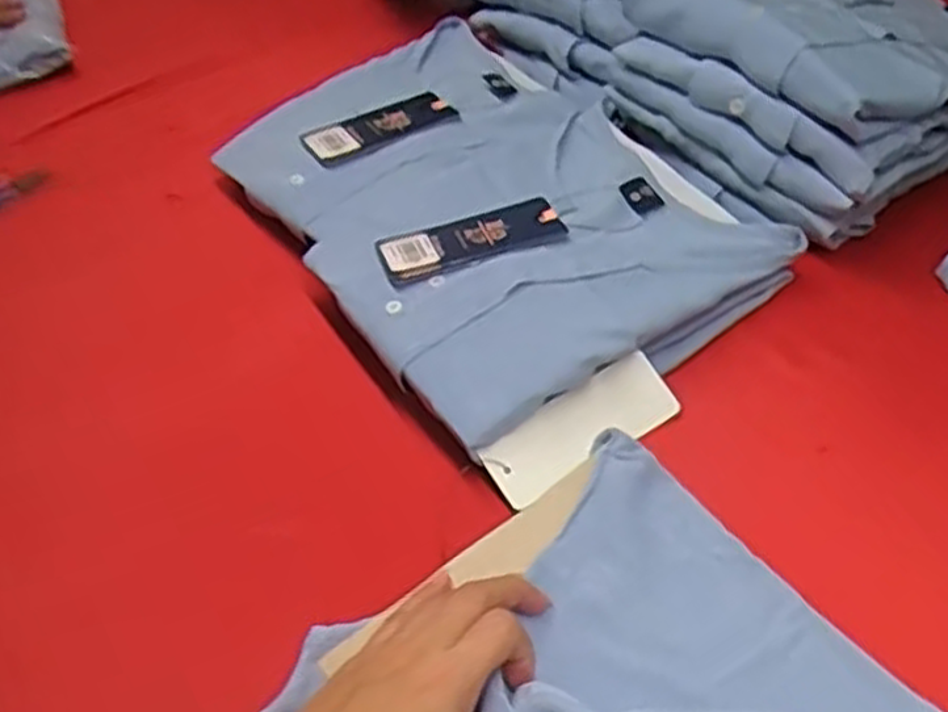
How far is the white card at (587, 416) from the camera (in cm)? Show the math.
Edge pixels: (493, 481), (662, 378)
Actual span: about 11.4 cm
Span in pixels = sqrt((662 - 493)^2 + (481 - 378)^2) = 198 px
Focal length: about 950 px
Distance from the camera = focal length * actual span / span in pixels = 950 * 11.4 / 198 = 54.7 cm
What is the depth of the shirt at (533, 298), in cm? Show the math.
Edge pixels: (447, 425), (796, 228)
Actual span: about 26.6 cm
Span in pixels = sqrt((796 - 447)^2 + (425 - 228)^2) = 401 px
Distance from the camera = focal length * actual span / span in pixels = 950 * 26.6 / 401 = 63.0 cm
